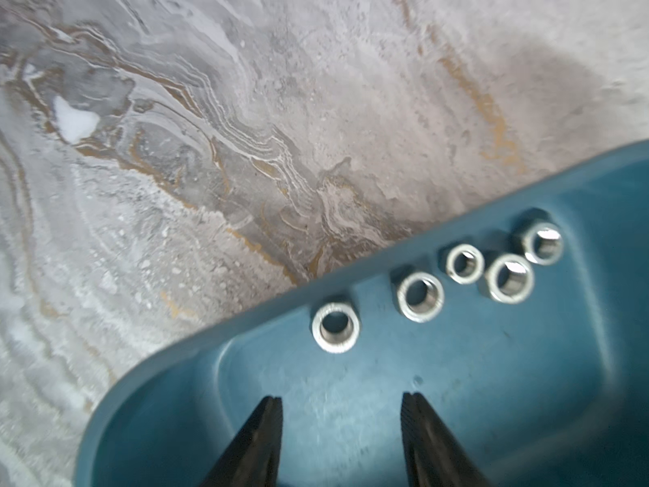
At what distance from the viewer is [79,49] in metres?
0.139

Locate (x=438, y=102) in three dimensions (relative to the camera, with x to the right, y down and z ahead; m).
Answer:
(0.059, -0.068, 0.138)

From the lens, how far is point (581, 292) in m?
0.143

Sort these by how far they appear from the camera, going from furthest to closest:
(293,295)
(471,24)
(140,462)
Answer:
(471,24) → (140,462) → (293,295)

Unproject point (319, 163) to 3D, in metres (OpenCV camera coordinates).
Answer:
(-0.002, -0.038, 0.142)

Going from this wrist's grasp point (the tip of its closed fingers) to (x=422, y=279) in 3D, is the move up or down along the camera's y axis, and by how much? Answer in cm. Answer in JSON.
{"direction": "up", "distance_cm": 3.5}

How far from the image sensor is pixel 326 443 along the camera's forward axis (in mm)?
151

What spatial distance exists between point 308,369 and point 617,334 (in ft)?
0.564

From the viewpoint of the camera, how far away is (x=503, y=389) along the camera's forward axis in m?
0.148

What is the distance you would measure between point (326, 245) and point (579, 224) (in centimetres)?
13.5

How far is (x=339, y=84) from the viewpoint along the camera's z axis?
0.138 metres

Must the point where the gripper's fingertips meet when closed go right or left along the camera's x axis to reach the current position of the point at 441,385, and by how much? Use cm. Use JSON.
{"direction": "right", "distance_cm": 6.0}

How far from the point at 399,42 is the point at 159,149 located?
0.130 metres

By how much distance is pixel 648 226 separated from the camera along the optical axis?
11.0 centimetres

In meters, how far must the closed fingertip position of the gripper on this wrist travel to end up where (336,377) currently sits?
0.056

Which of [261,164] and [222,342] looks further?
[261,164]

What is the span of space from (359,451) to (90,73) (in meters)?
0.229

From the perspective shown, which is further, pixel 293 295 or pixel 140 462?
pixel 140 462

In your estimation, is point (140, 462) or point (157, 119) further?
point (157, 119)

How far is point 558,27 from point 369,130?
0.109 metres

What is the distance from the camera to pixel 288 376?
14.7 centimetres

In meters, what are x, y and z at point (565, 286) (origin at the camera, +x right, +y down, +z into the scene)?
(0.135, 0.022, 0.143)

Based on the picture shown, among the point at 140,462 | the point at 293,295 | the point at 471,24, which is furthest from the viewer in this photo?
the point at 471,24

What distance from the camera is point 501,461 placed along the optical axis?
0.491ft

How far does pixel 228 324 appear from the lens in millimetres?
81

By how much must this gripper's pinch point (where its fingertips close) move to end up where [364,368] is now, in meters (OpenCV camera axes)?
(0.016, 0.012, 0.053)

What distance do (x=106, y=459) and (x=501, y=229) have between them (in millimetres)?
185
